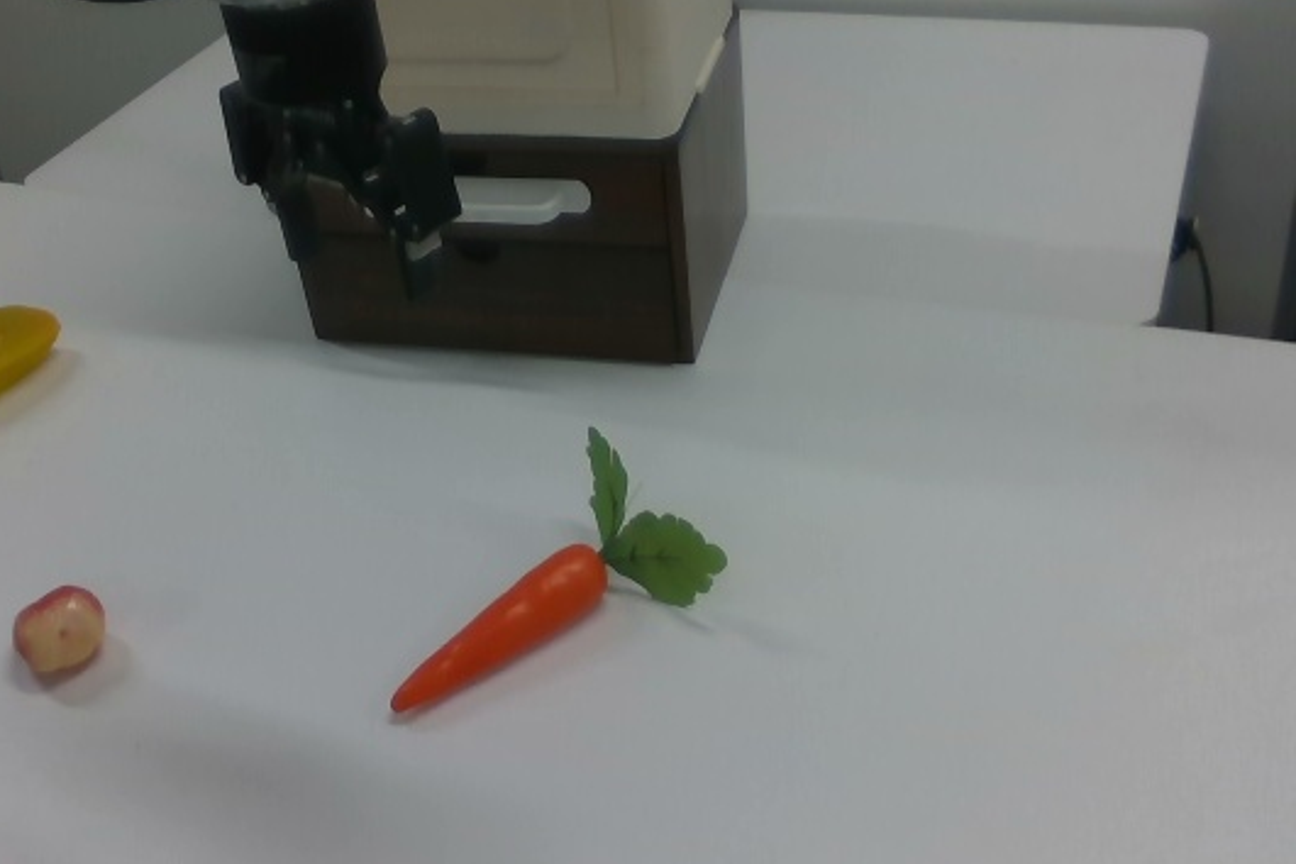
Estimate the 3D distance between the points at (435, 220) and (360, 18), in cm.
10.5
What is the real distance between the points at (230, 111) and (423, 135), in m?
0.134
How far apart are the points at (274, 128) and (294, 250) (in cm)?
7.8
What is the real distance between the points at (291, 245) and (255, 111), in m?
0.078
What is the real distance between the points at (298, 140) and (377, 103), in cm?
5.2
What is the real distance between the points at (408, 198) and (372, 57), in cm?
7.2
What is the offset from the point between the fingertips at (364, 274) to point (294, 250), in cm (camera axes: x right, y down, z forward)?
-4.1, -1.4, 1.6
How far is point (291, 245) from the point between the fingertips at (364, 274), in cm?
4.8
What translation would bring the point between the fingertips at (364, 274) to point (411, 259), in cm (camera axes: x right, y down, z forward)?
2.9, -0.6, -4.8
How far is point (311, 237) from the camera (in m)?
0.835
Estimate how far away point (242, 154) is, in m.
0.812
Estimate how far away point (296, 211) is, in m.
0.822
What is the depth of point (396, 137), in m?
0.713
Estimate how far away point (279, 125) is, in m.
0.776
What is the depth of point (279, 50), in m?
0.708
